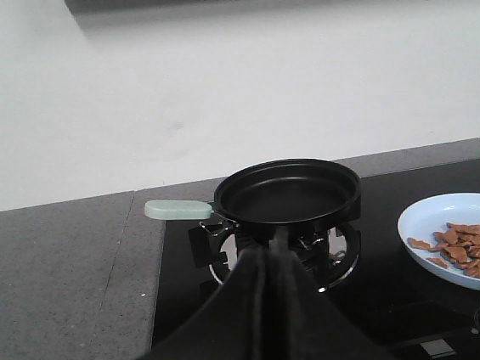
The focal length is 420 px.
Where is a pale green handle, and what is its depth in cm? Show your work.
Pixel: (168, 210)
Edges: (144, 210), (211, 210)
Apparent size = 211 - 144 = 67 px
Actual size ≈ 6.4 cm
Distance from the camera = focal length × actual size / apparent size = 420 × 6.4 / 67 = 40.1 cm
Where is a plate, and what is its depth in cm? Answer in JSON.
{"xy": [426, 216], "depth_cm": 52.7}
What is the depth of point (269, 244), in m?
0.400
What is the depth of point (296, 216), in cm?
47.5
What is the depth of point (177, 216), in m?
0.391
